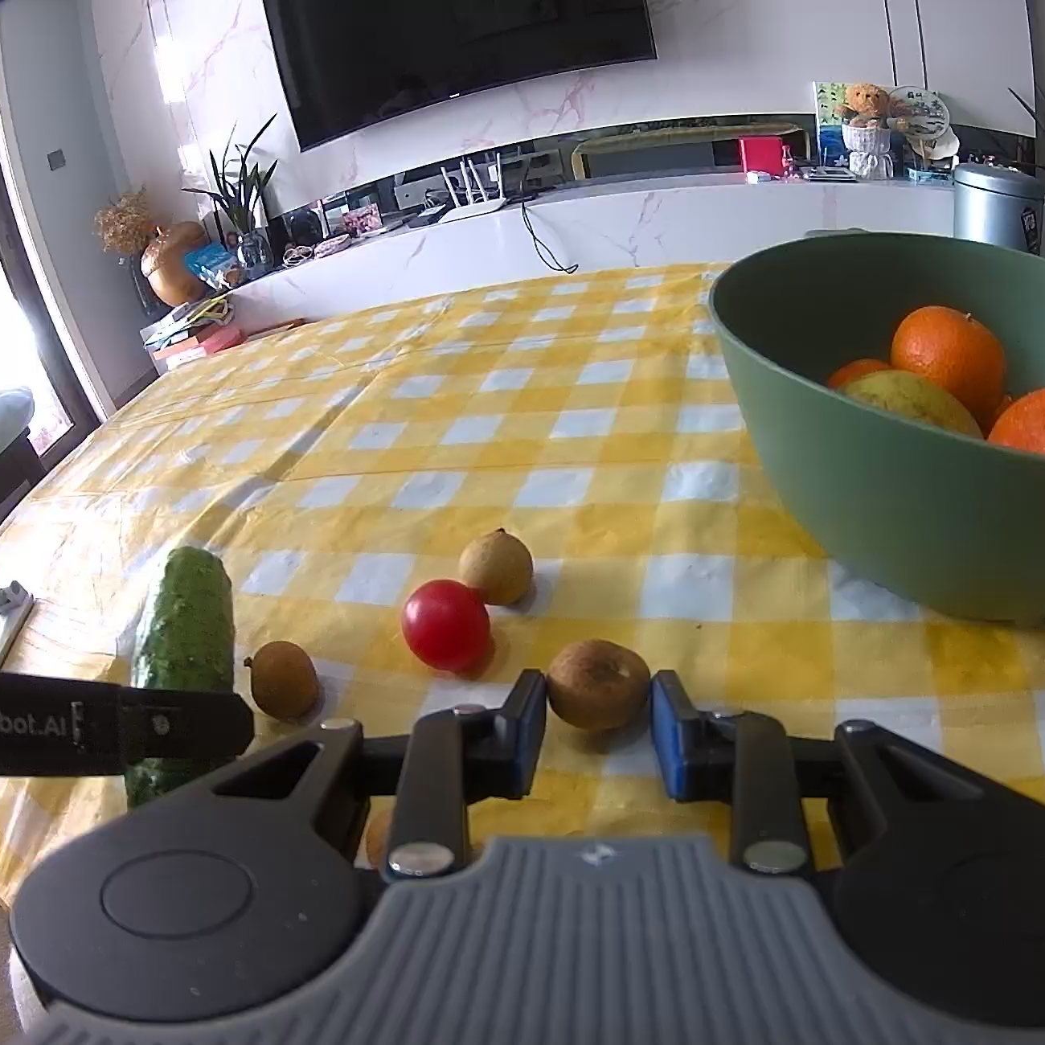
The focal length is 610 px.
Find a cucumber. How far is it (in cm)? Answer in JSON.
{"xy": [187, 622], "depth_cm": 16.1}
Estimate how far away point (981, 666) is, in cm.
15.4
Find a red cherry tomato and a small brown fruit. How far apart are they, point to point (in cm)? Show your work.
Red cherry tomato: pixel (446, 618), depth ≈ 18.4 cm
Small brown fruit: pixel (598, 683), depth ≈ 13.6 cm
Gap in the image plane ≈ 4.8 cm
Depth gap = 18.4 - 13.6 = 4.8 cm
Distance = sqrt(gap in the image plane^2 + depth gap^2) = sqrt(4.8^2 + 4.8^2) = 6.8 cm
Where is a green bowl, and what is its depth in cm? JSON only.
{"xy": [969, 527], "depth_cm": 12.4}
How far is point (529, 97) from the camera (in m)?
1.488
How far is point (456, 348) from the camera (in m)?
0.415
